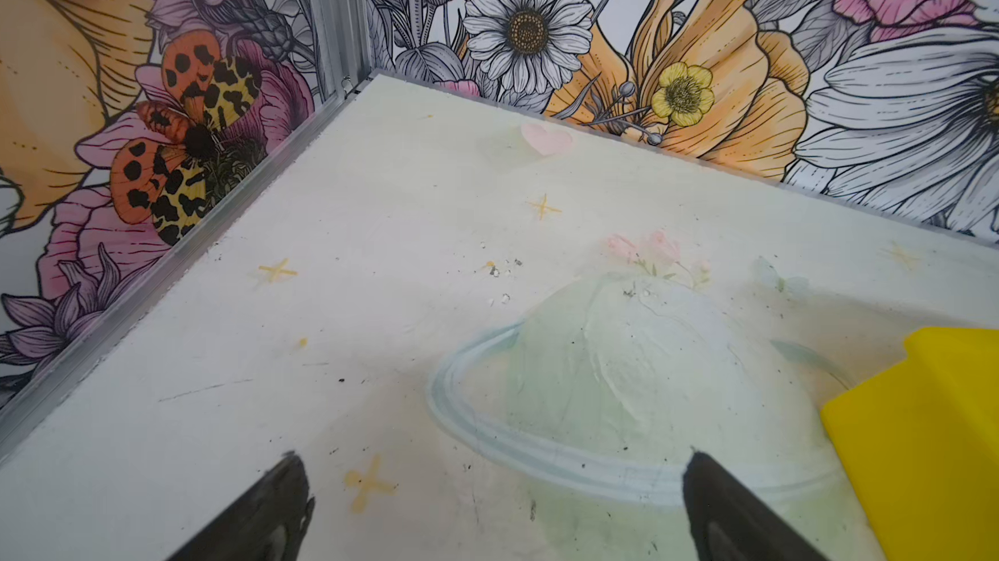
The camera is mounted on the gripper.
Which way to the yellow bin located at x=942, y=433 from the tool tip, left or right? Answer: right
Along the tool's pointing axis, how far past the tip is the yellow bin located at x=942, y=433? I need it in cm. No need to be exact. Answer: 6
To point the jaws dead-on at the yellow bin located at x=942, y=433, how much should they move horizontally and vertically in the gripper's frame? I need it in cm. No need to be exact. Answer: right by 20 and down by 5
